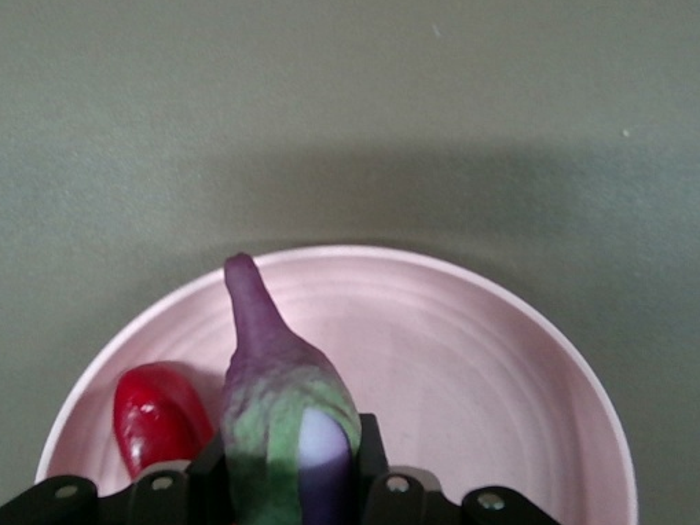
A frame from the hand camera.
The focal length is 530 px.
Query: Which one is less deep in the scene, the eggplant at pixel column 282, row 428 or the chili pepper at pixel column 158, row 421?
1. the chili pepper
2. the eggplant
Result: 2
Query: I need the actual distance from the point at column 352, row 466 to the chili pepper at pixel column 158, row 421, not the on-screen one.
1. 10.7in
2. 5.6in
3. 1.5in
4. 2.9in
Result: 4
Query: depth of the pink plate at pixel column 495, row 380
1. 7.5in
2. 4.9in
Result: 1
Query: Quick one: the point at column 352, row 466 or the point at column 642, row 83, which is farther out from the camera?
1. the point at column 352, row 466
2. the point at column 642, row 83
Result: 2
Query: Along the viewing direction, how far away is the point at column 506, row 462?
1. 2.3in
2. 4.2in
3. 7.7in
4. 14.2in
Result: 3
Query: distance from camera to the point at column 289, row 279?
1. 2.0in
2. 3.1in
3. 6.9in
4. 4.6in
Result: 3
